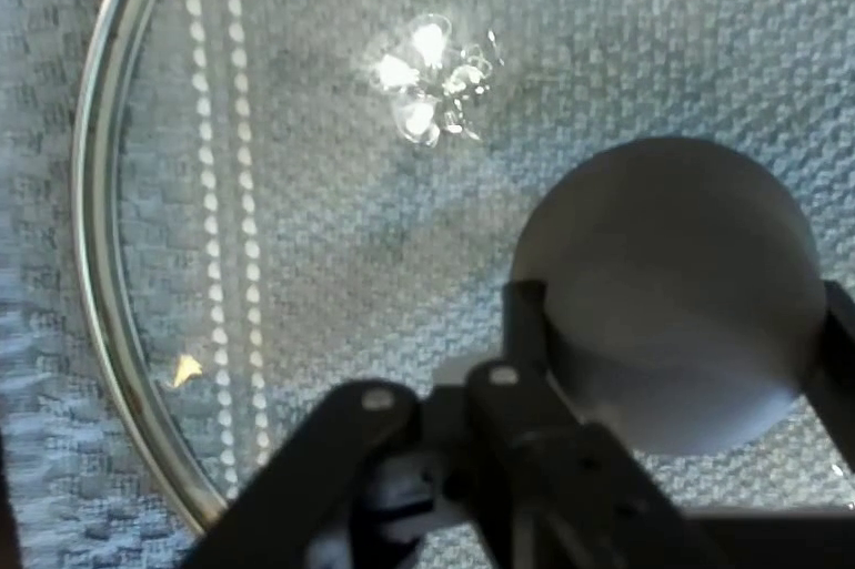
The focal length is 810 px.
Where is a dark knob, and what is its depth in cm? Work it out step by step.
Position in the image: (672, 287)
Edge pixels: (609, 150), (754, 440)
Span in pixels = √((754 − 609)² + (440 − 150)²) = 324 px
True span ≈ 6.2 cm
Distance = focal length × true span ÷ span in pixels = 810 × 6.2 ÷ 324 = 15.5 cm
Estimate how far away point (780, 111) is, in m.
0.188
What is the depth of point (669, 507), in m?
0.089
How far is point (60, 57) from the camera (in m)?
0.182
